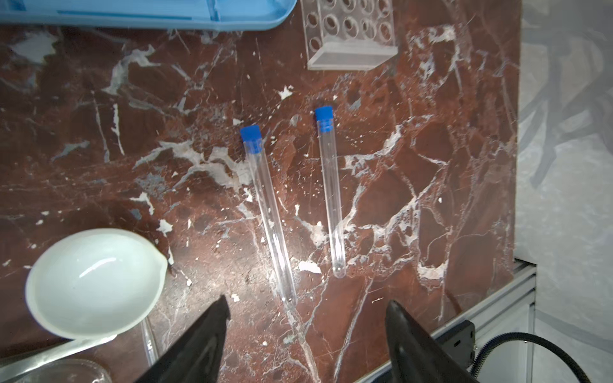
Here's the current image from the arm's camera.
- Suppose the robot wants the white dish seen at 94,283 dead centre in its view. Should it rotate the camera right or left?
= left
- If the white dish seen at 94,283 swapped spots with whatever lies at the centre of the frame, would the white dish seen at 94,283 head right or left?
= right
